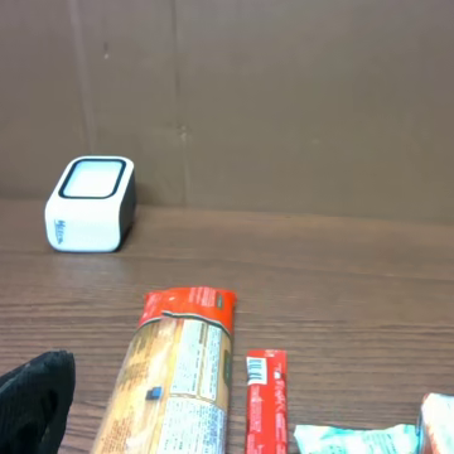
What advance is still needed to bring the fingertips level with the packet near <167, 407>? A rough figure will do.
119 millimetres.

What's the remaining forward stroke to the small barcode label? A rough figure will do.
188 millimetres.

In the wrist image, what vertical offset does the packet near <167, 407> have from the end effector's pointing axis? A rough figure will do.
Down: 147 millimetres.

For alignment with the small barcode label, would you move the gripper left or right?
Left.

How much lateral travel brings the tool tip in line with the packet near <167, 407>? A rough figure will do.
Left: 67 millimetres.

